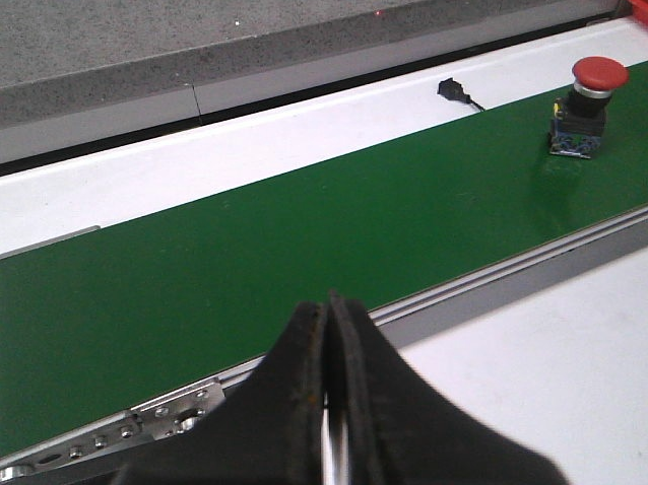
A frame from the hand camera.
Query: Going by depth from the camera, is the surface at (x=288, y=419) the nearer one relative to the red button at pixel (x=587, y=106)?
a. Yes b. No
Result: a
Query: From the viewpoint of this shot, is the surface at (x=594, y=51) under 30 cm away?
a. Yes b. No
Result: b
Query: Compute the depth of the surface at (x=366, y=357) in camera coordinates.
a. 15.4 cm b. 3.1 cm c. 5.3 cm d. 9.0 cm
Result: d
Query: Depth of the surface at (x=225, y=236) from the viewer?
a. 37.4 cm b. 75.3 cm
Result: a
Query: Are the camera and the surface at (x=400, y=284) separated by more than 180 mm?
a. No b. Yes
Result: b
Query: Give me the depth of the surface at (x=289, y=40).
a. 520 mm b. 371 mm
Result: a
